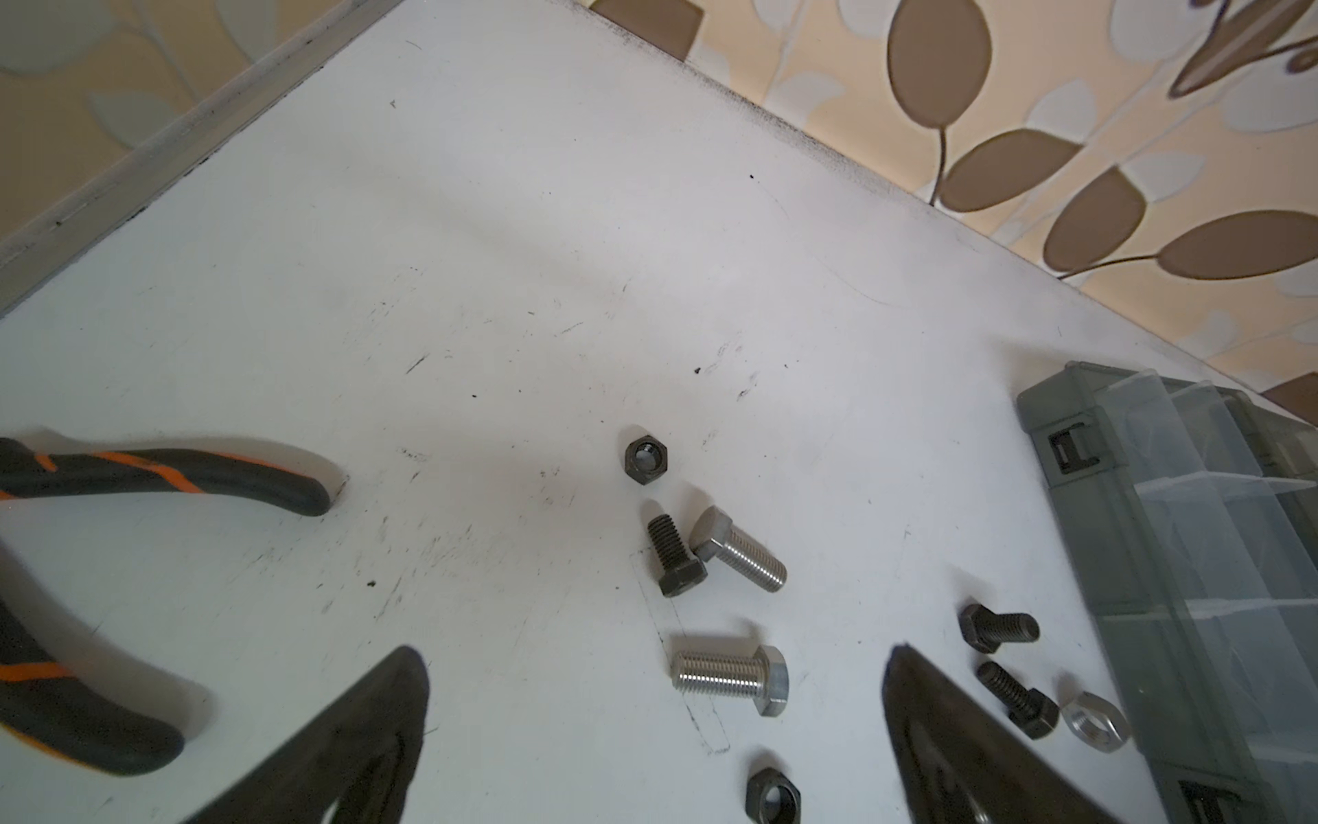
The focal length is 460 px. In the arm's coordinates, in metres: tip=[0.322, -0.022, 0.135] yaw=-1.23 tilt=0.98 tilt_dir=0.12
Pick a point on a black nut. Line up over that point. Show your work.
Black nut: pixel (766, 779)
Spot straight below the gripper: (562, 673)
Offset right in the picture ≈ 0.090 m
Offset up in the picture ≈ -0.038 m
Picture right, in the arm's axes = (cos(yaw), sin(yaw)) = (cos(-1.23), sin(-1.23)) = (0.334, -0.942)
Picture up, in the arm's axes = (-sin(yaw), cos(yaw)) = (0.942, 0.334)
Move = offset right · picture right + offset up · picture up = 0.090 · (0.334, -0.942) + (-0.038) · (0.942, 0.334) = (-0.006, -0.097) m
Goal = tip + move = (0.322, -0.022) + (-0.006, -0.097) = (0.316, -0.119) m
Distance to move = √((-0.006)² + (-0.097)²) = 0.097 m
Lined up before moving (within 0.02 m)? 0.097 ≥ 0.02, so no
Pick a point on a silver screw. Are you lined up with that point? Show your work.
Silver screw: pixel (721, 542)
Spot straight below the gripper: (562, 673)
Offset right in the picture ≈ 0.067 m
Offset up in the picture ≈ 0.052 m
Picture right, in the arm's axes = (cos(yaw), sin(yaw)) = (cos(-1.23), sin(-1.23)) = (0.334, -0.942)
Picture up, in the arm's axes = (-sin(yaw), cos(yaw)) = (0.942, 0.334)
Move = offset right · picture right + offset up · picture up = 0.067 · (0.334, -0.942) + 0.052 · (0.942, 0.334) = (0.071, -0.046) m
Goal = tip + move = (0.322, -0.022) + (0.071, -0.046) = (0.393, -0.068) m
Distance to move = √(0.071² + (-0.046)²) = 0.085 m
Lined up (within 0.02 m)? 0.085 ≥ 0.02, so no
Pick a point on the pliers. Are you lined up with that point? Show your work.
Pliers: pixel (121, 739)
Spot straight below the gripper: (562, 673)
Offset right in the picture ≈ -0.136 m
Offset up in the picture ≈ -0.015 m
Picture right, in the arm's axes = (cos(yaw), sin(yaw)) = (cos(-1.23), sin(-1.23)) = (0.334, -0.942)
Picture up, in the arm's axes = (-sin(yaw), cos(yaw)) = (0.942, 0.334)
Move = offset right · picture right + offset up · picture up = -0.136 · (0.334, -0.942) + (-0.015) · (0.942, 0.334) = (-0.060, 0.123) m
Goal = tip + move = (0.322, -0.022) + (-0.060, 0.123) = (0.262, 0.101) m
Distance to move = √((-0.060)² + 0.123²) = 0.137 m
Lined up (within 0.02 m)? 0.137 ≥ 0.02, so no
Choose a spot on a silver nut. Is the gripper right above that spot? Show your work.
Silver nut: pixel (1091, 713)
Spot straight below the gripper: (562, 673)
Offset right in the picture ≈ 0.286 m
Offset up in the picture ≈ -0.021 m
Picture right, in the arm's axes = (cos(yaw), sin(yaw)) = (cos(-1.23), sin(-1.23)) = (0.334, -0.942)
Picture up, in the arm's axes = (-sin(yaw), cos(yaw)) = (0.942, 0.334)
Move = offset right · picture right + offset up · picture up = 0.286 · (0.334, -0.942) + (-0.021) · (0.942, 0.334) = (0.076, -0.276) m
Goal = tip + move = (0.322, -0.022) + (0.076, -0.276) = (0.398, -0.298) m
Distance to move = √(0.076² + (-0.276)²) = 0.286 m
Lined up (within 0.02 m)? 0.286 ≥ 0.02, so no
